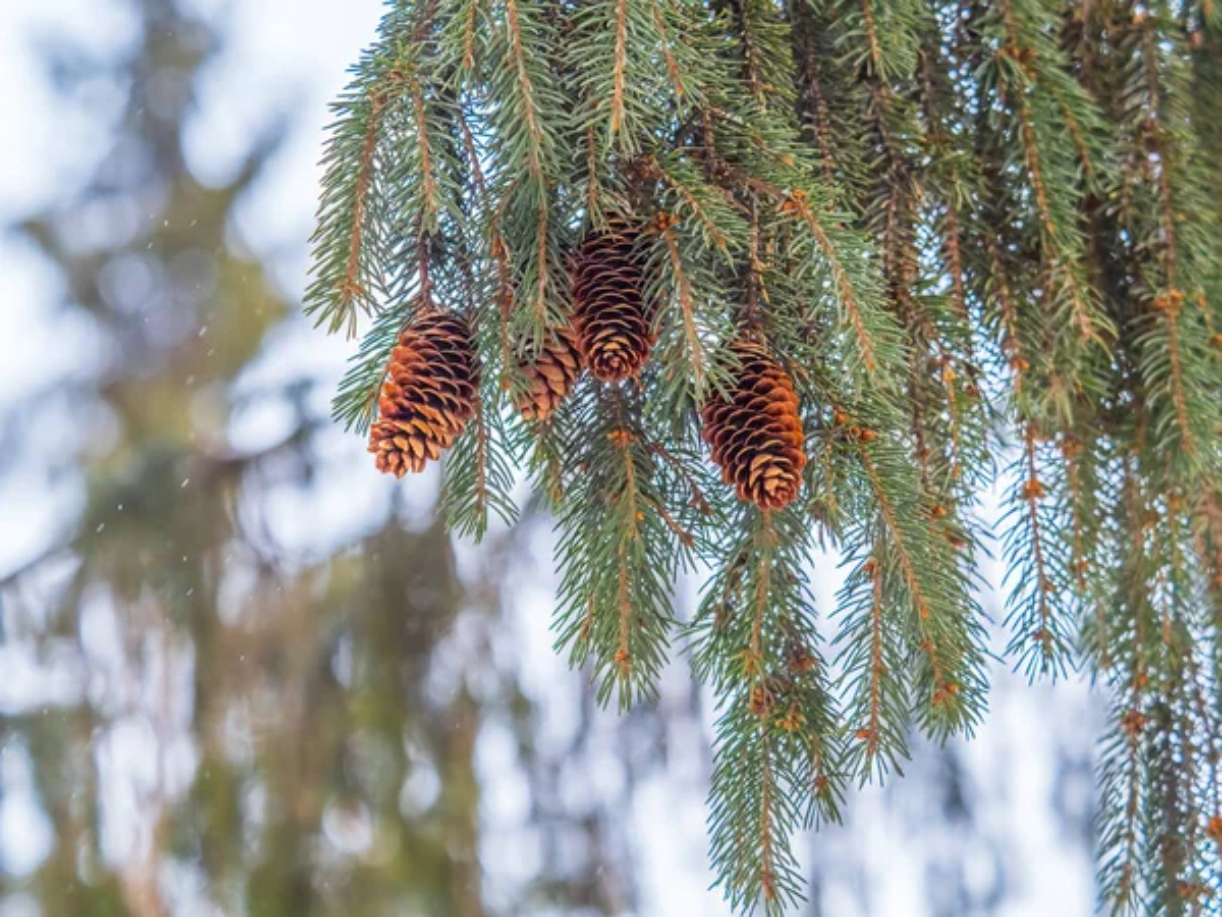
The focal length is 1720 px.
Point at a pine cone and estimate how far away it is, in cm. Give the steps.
Pixel: (424, 394)
Edges: (396, 475), (453, 314)
Size in pixels = √((453 − 396)² + (475 − 314)²) = 171 px
Real size ≈ 4.9 cm
Distance = focal length × real size / size in pixels = 1720 × 4.9 / 171 = 49.3 cm
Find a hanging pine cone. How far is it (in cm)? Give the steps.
Pixel: (758, 430)
Edges: (748, 341), (766, 508)
Size in pixels = √((766 − 748)² + (508 − 341)²) = 168 px
Real size ≈ 4.8 cm
Distance = focal length × real size / size in pixels = 1720 × 4.8 / 168 = 49.1 cm
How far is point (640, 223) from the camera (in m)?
0.50
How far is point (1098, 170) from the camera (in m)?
0.63
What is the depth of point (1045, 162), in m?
0.60
